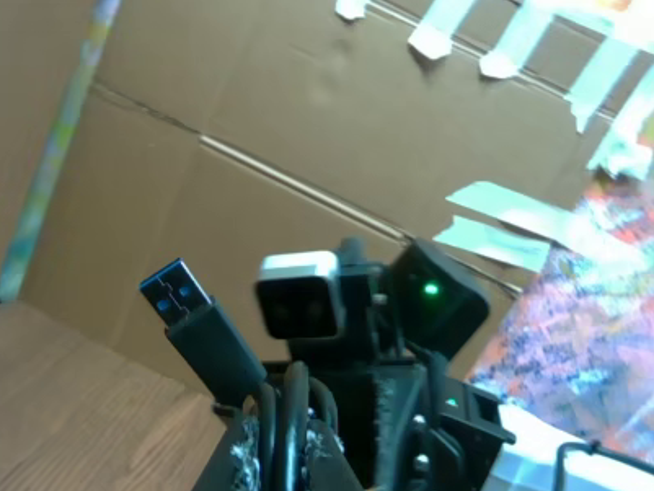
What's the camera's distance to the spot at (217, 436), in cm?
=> 90.0
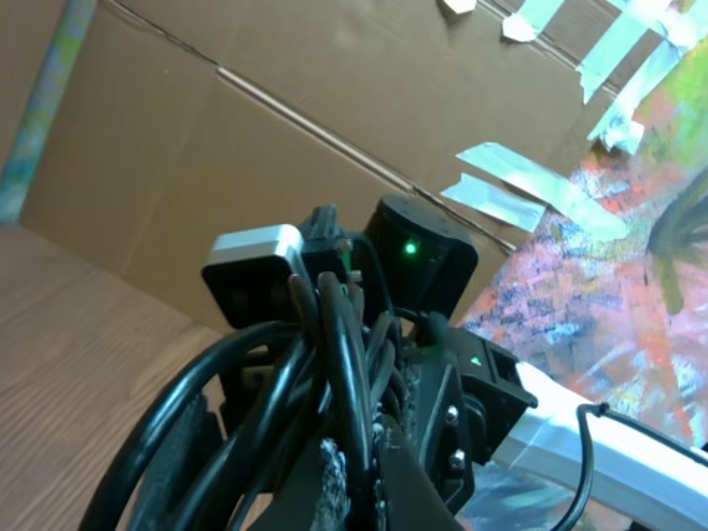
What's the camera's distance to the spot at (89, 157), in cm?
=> 86.0
